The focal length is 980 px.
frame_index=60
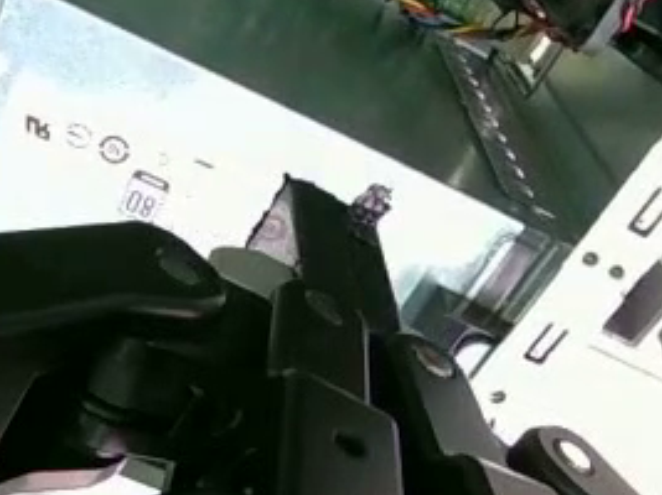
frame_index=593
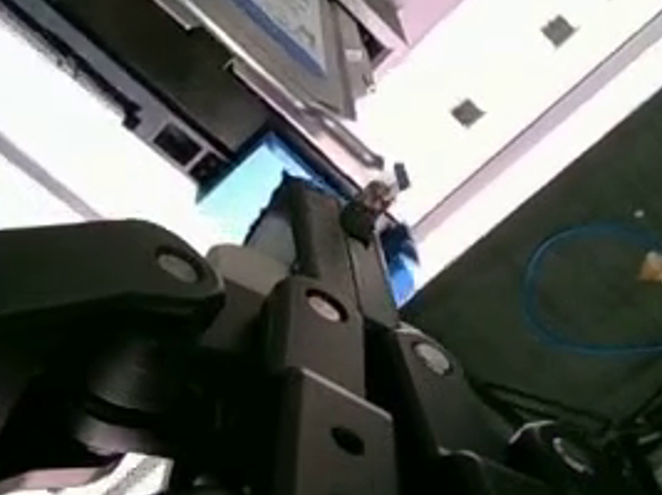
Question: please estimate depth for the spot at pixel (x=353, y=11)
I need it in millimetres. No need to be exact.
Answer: around 282 millimetres

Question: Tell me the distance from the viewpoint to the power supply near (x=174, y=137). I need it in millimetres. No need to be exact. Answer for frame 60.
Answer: around 213 millimetres

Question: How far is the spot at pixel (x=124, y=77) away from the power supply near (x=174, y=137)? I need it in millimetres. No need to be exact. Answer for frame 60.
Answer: around 17 millimetres

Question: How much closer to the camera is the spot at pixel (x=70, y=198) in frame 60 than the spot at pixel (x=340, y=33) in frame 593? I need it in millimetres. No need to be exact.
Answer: 37 millimetres

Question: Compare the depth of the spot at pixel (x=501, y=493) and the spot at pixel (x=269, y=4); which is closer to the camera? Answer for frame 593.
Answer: the spot at pixel (x=501, y=493)

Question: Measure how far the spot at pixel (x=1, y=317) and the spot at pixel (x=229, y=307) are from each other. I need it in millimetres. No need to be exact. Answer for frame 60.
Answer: around 33 millimetres

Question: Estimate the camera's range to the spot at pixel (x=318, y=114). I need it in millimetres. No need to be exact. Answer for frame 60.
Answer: around 218 millimetres

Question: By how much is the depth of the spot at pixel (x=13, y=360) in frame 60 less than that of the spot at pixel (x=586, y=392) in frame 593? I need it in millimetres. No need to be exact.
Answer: 1359 millimetres

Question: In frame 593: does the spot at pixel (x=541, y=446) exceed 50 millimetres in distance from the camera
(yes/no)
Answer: yes

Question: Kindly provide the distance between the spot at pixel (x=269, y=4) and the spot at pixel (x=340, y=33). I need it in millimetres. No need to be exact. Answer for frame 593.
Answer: around 43 millimetres

